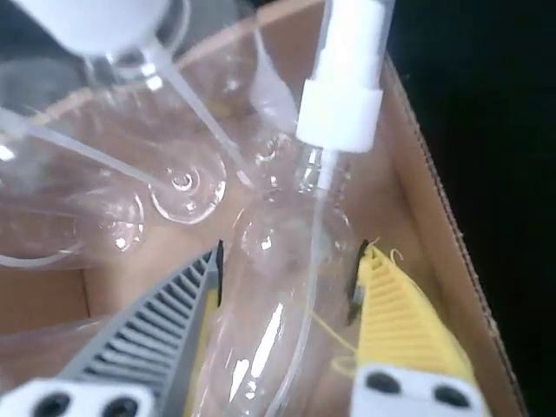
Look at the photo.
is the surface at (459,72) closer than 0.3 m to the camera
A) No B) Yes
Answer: B) Yes
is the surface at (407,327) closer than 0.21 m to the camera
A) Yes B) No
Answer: A) Yes
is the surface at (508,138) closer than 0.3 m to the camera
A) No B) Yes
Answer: B) Yes
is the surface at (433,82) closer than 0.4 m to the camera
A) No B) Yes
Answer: B) Yes
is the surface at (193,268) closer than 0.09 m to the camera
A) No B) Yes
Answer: A) No
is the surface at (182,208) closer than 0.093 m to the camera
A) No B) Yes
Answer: A) No
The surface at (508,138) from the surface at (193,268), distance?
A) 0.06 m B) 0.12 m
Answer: B) 0.12 m
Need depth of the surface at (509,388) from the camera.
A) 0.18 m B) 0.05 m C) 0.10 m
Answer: C) 0.10 m
